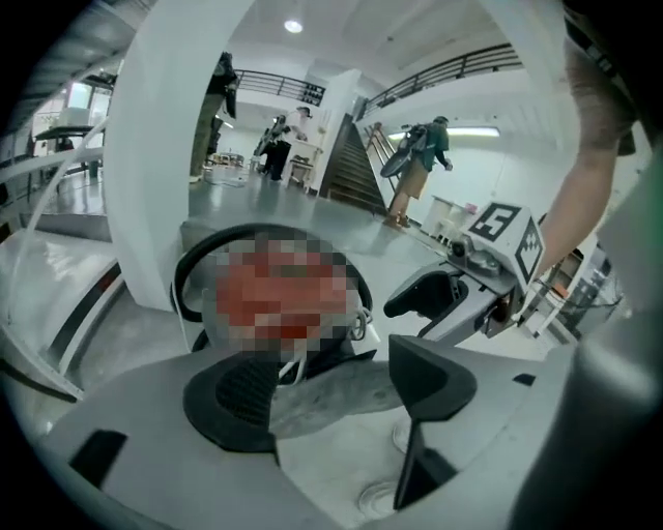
What depth would a depth sensor at the camera report for point (464, 216)? Round it. -> 2.3m.
what is distance of point (435, 174) to the camera
Round it. -> 3.1m.
how far between point (292, 148) and point (432, 215)
Round it. -> 2.8m.
What's the distance from my viewpoint to point (217, 195)? Round it. -> 1.0m.
checking depth order, point (196, 215) or point (292, 148) nearer the camera? -> Point (196, 215).
Compute the depth of point (281, 190) in camera coordinates. Round it. -> 1.8m.
Looking at this photo, what's the depth of point (432, 215)? Round it. -> 2.7m.
If you measured straight from point (281, 190) to point (196, 215) with a ruler, what would you get? Round it. -> 1.4m.
